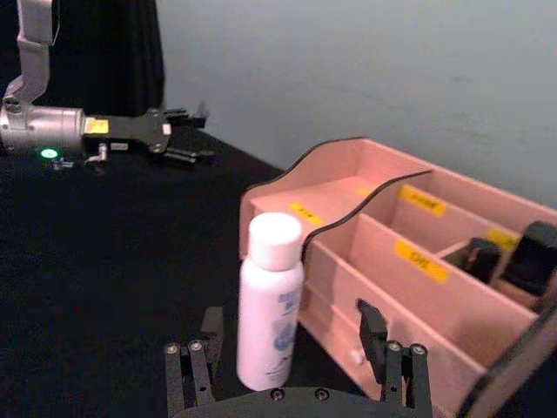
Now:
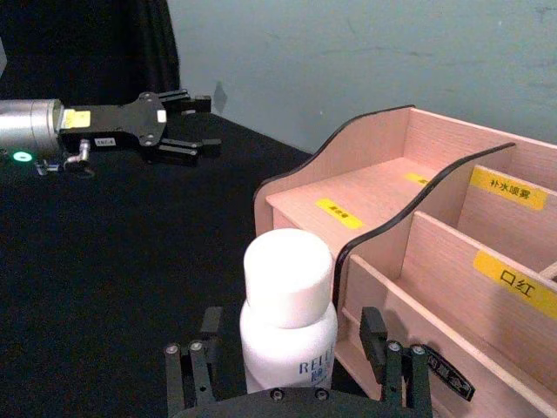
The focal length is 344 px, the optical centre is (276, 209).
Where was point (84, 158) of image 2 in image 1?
[104, 158]
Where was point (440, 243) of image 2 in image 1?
[375, 235]
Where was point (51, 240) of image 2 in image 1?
[57, 228]
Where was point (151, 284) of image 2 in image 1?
[150, 265]
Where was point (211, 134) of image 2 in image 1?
[193, 146]
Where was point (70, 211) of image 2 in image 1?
[70, 204]
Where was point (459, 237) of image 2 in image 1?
[386, 230]
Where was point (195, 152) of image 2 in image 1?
[193, 160]
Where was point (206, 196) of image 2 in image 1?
[192, 199]
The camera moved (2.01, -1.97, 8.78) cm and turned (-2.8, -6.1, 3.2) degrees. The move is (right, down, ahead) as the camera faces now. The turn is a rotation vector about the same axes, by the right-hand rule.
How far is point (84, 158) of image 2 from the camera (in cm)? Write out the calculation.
In image 1: (104, 158)
Lens distortion: small
Corrected for the turn = (104, 158) rotated by (2.8, 6.1, -3.2) degrees = (144, 152)
Parallax in x = 144 - 84 = 60 px
Pixels from centre = 144 - 276 = -132 px
Depth = (focal length * move right - pixels from centre * move ahead) / parallax = (344 * 2.01 - (-132) * 8.78) / 60 = (691.44 - (-1158.96)) / 60 = 1850.4 / 60 = 30.8 cm
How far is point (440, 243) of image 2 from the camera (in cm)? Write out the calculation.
In image 1: (375, 235)
Lens distortion: small
Corrected for the turn = (375, 235) rotated by (2.8, 6.1, -3.2) degrees = (417, 212)
Parallax in y = 212 - 243 = -31 px
Pixels from centre = 212 - 209 = 3 px
Depth = (focal length * move down - pixels from centre * move ahead) / parallax = (344 * (-1.97) - 3 * 8.78) / (-31) = (-677.68 - 26.34) / (-31) = -704.02 / (-31) = 22.7 cm
